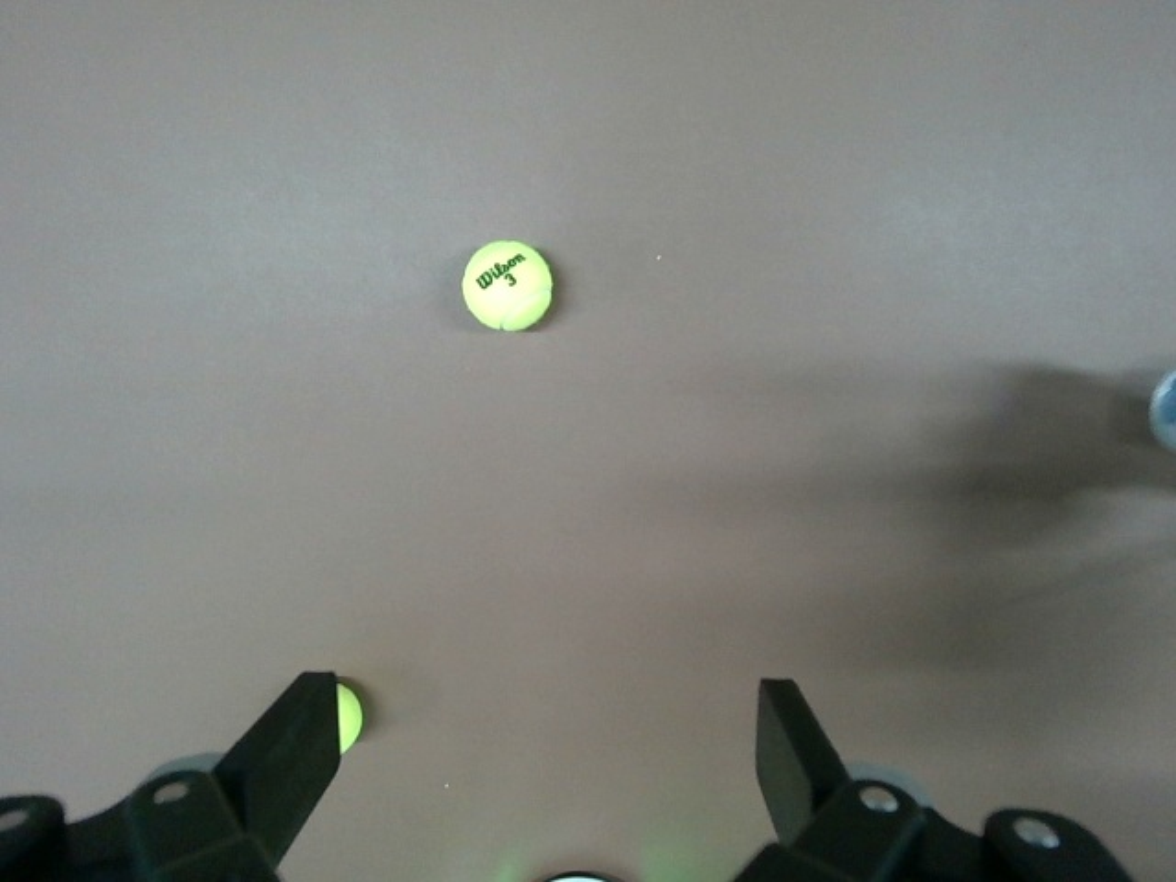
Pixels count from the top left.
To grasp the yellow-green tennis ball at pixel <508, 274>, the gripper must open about 7cm.
